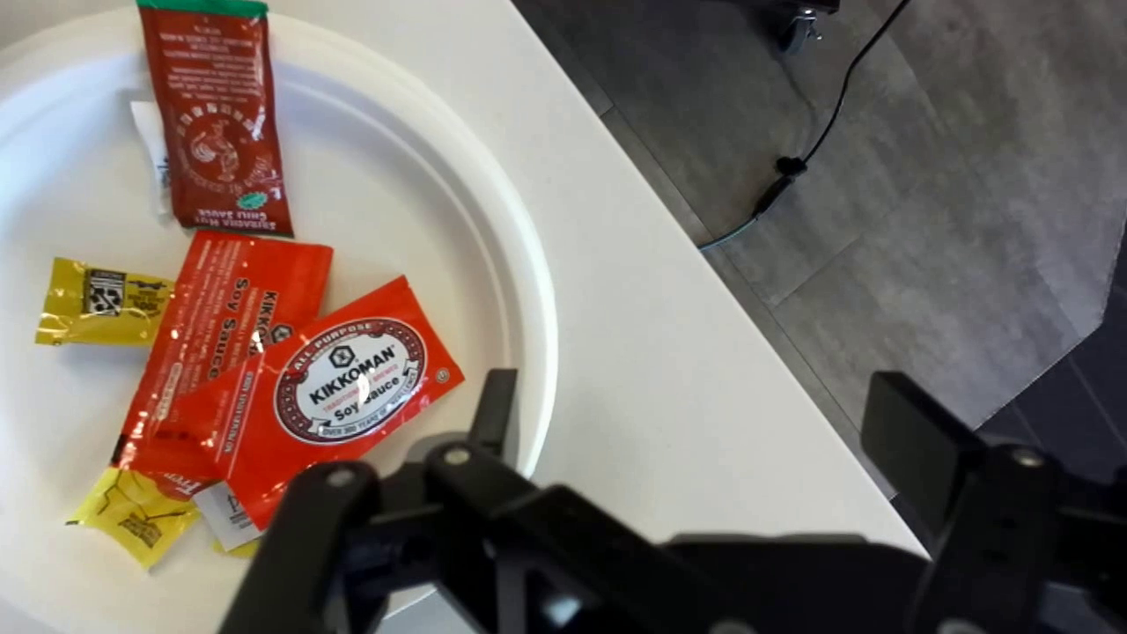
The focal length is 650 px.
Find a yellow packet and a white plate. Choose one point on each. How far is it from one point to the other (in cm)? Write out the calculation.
Yellow packet: at (103, 305), depth ≈ 21.5 cm
White plate: at (405, 199), depth ≈ 22.9 cm
Difference across the image ≈ 10.4 cm
Depth difference = 22.9 − 21.5 = 1.4 cm
Straight-line distance = √(difference across the image² + depth difference²) = √(10.4² + 1.4²) = 10.5 cm
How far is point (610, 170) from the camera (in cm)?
24.3
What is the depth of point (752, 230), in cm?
113.7
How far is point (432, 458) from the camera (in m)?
0.114
